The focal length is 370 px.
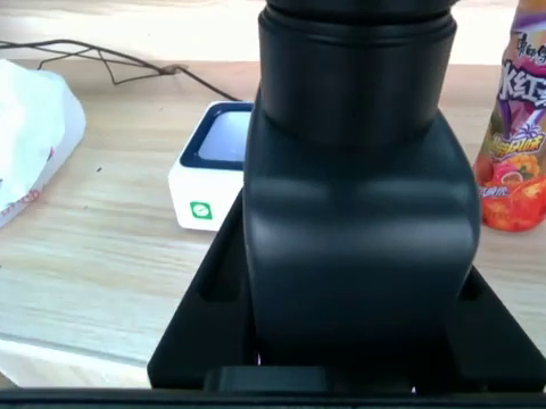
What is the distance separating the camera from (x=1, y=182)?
34.2 cm

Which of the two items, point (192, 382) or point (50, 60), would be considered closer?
point (192, 382)

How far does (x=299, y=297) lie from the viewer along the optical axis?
64mm

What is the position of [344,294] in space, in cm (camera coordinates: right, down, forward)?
(1.2, 1.6, 6.4)

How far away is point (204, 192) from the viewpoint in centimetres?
29.8

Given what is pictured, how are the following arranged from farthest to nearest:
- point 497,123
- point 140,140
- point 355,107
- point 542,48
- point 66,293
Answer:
point 140,140
point 66,293
point 497,123
point 542,48
point 355,107

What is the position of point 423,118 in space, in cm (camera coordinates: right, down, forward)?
(2.6, -1.5, 6.3)

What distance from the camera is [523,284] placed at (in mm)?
258

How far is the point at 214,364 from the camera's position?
0.068 m

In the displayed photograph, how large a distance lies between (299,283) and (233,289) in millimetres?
27

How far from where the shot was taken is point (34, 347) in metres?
0.273

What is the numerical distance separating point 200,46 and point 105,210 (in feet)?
1.237

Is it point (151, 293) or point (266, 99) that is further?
point (151, 293)

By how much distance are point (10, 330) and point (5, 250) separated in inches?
3.71

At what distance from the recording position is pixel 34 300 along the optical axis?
0.302 m

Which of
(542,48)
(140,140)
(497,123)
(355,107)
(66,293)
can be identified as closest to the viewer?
(355,107)

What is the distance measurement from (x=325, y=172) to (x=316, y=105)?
11 millimetres

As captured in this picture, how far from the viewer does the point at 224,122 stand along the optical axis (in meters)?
0.341

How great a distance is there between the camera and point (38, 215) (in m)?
0.381

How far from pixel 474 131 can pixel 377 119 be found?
0.405 m

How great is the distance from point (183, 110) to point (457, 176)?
1.629 feet

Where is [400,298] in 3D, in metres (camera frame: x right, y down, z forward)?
(0.022, 0.016, 0.064)

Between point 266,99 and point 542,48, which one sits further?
point 542,48
